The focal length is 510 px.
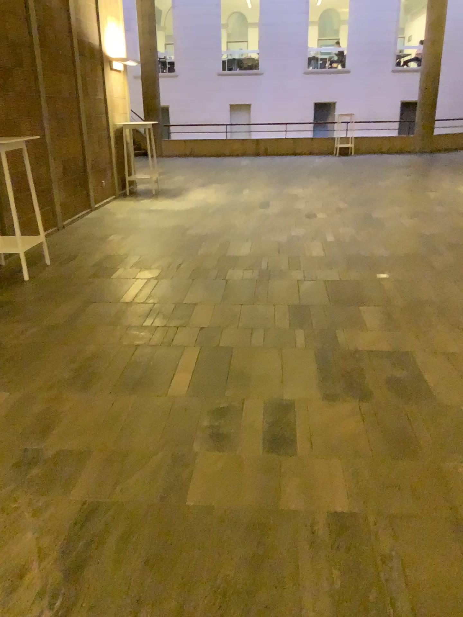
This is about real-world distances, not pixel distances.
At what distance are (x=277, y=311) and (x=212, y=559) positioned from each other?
2.22 meters

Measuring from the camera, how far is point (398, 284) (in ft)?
13.9

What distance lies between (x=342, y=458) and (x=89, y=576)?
3.59ft

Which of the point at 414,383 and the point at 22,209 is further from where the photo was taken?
the point at 22,209

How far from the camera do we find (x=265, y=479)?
205 centimetres

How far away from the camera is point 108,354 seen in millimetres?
3121

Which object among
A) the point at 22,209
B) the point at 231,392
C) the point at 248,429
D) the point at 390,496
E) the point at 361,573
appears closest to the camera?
the point at 361,573

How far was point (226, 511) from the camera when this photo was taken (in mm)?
1892

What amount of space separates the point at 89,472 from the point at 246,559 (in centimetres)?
78

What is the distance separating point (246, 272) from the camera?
459 centimetres

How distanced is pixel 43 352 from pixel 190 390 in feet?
3.48

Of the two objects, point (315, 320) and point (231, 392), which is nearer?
point (231, 392)

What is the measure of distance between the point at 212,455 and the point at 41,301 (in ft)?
7.77

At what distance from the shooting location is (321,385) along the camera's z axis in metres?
2.74

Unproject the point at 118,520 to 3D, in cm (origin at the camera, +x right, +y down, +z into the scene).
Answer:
(-41, 79, 186)

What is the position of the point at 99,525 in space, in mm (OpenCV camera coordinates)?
(-471, 801, 1835)

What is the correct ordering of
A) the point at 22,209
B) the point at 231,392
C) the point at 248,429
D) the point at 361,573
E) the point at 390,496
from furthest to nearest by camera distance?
the point at 22,209, the point at 231,392, the point at 248,429, the point at 390,496, the point at 361,573

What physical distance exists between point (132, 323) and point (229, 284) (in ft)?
3.40

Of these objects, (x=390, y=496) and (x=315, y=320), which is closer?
(x=390, y=496)

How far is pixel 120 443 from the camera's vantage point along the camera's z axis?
2.30 metres

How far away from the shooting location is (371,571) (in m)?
1.64

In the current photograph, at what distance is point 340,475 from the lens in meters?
2.07

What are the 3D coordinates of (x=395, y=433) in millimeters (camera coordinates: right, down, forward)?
(749, 600, 2330)
